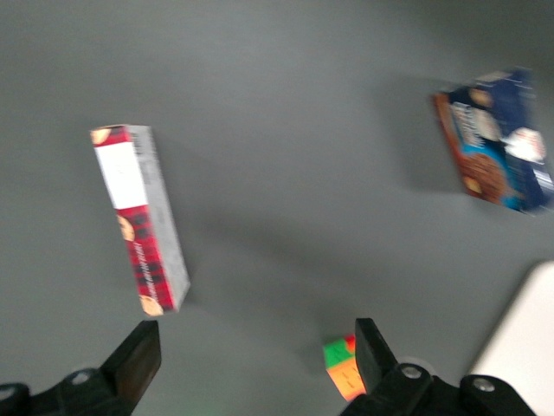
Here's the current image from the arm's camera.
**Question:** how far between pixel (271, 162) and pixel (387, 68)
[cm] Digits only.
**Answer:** 19.3

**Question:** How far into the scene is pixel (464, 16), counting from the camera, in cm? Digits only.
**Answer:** 41.9

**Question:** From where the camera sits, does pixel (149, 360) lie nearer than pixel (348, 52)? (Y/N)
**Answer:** Y

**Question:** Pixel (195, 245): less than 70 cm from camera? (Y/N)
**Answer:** Y

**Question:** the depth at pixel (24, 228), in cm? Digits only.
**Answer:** 47.3

